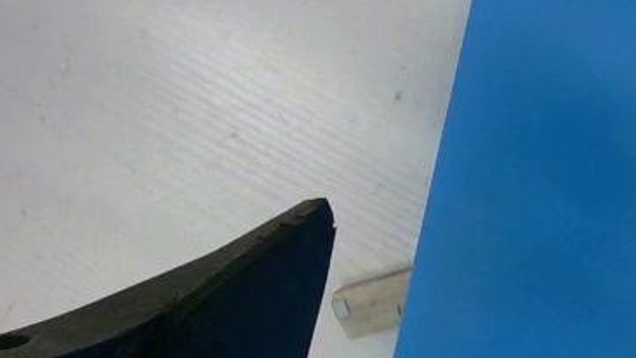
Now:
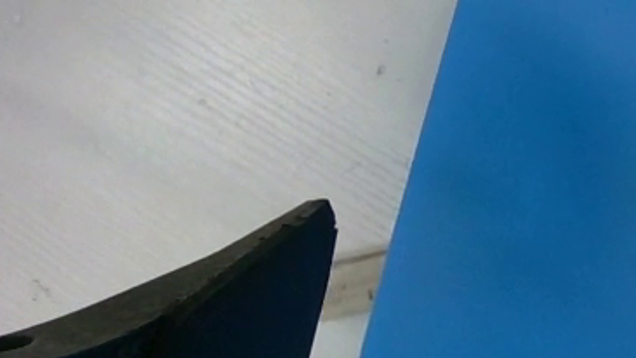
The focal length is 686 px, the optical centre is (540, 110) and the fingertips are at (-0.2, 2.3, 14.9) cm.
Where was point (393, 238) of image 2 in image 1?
[417, 255]
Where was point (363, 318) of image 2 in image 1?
[392, 333]
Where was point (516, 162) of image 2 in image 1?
[530, 176]
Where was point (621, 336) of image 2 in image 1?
out of view
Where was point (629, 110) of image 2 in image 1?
[635, 120]
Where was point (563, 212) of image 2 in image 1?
[577, 223]
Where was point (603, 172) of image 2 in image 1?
[613, 182]
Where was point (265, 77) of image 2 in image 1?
[291, 108]
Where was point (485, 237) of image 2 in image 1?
[504, 249]
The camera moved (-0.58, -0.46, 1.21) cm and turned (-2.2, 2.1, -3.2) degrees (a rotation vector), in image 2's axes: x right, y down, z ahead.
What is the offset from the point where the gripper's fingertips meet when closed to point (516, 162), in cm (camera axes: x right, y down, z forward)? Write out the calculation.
Match in image 1: (530, 176)
Lens distortion: small
Without the rotation = (530, 176) rotated by (2.2, -2.1, 3.2) degrees = (502, 148)
Shift in x = 502 − 516 = -14 px
Pixels from centre = 502 − 540 = -38 px
Depth = (focal length × move right − pixels from centre × move ahead) / shift = (686 × (-0.58) − (-38) × 1.21) / (-14) = (-397.88 − (-45.98)) / (-14) = -351.9 / (-14) = 25.1 cm
Right of the camera = (x − centre x) × depth / focal length = (516 − 540) × 25.1 / 686 = -0.9 cm
Down from the camera = (y − centre y) × depth / focal length = (162 − 110) × 25.1 / 686 = 1.9 cm
From the fingertips = (right, down, depth) − fingertips = (-0.9, 1.9, 25.1) − (-0.2, 2.3, 14.9) = (-0.7, -0.4, 10.2) cm
Between the fingers? no
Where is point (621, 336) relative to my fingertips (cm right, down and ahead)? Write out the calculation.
Match in image 1: out of view, so can't triangulate
Depth by eye ≈ 25.3 cm
Right of the camera = (x − centre x) × depth / focal length = (621 − 540) × 25.3 / 686 = 3.0 cm
Down from the camera = (y − centre y) × depth / focal length = (336 − 110) × 25.3 / 686 = 8.3 cm
From the fingertips = (right, down, depth) − fingertips = (3.0, 8.3, 25.3) − (-0.2, 2.3, 14.9) = (3.2, 6.0, 10.4) cm
Between the fingers? no
